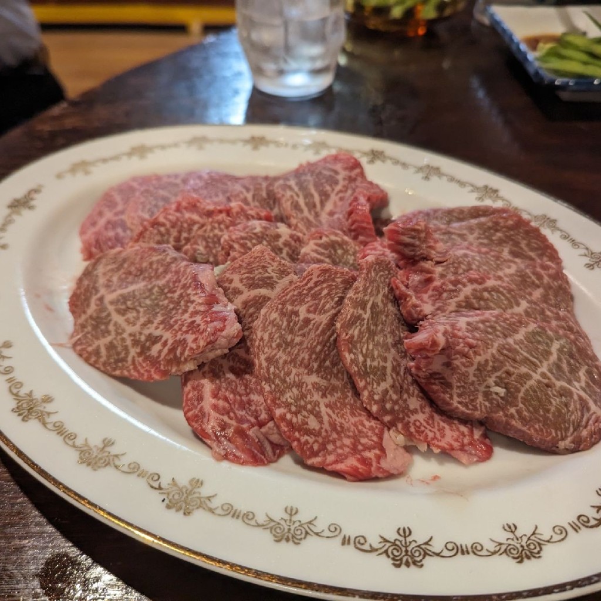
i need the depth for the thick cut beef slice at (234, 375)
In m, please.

0.268

